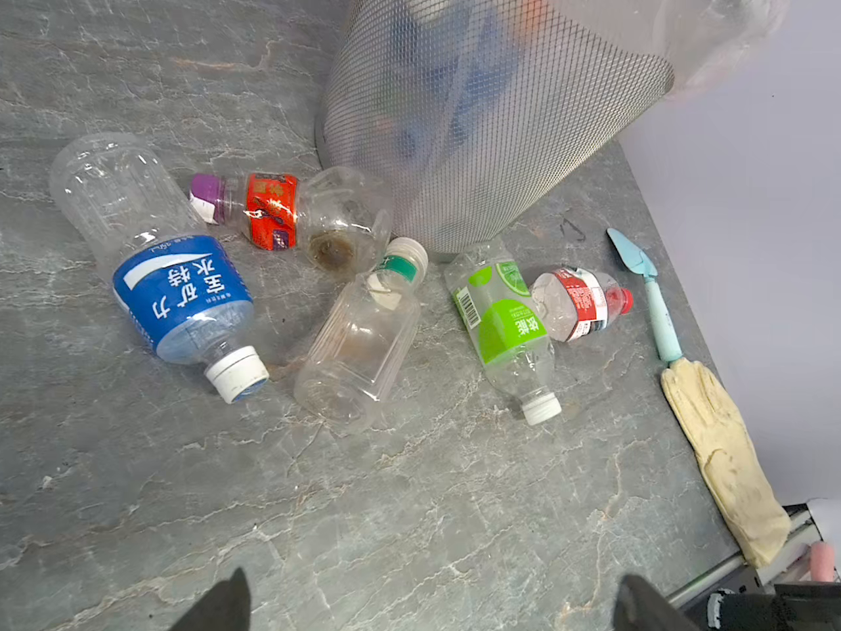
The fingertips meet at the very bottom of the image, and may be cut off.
The blue label is located 22.8 cm from the end effector's fingertips.
